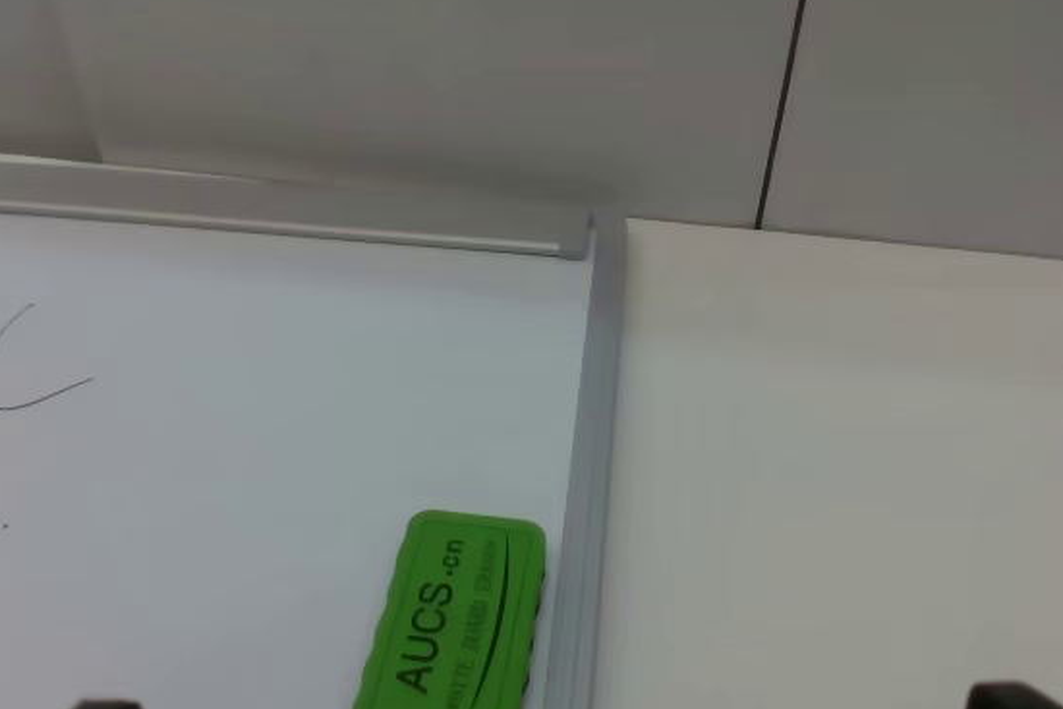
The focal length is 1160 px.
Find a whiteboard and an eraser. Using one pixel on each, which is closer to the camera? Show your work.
Whiteboard: pixel (250, 489), depth ≈ 51.9 cm
Eraser: pixel (453, 644), depth ≈ 43.5 cm
Depths: 43.5 < 51.9
Closer to the camera: eraser
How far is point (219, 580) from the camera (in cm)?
48.3
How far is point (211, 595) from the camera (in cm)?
47.7
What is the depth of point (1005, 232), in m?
0.653
